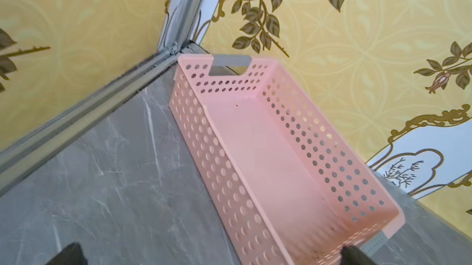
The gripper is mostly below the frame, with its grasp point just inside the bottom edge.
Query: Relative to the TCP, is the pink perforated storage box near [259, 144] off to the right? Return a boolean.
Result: True
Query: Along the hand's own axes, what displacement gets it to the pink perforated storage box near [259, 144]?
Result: Right by 8.9 cm, down by 15.2 cm, forward by 30.1 cm
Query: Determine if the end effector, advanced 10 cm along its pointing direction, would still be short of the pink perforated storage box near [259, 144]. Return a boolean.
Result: True
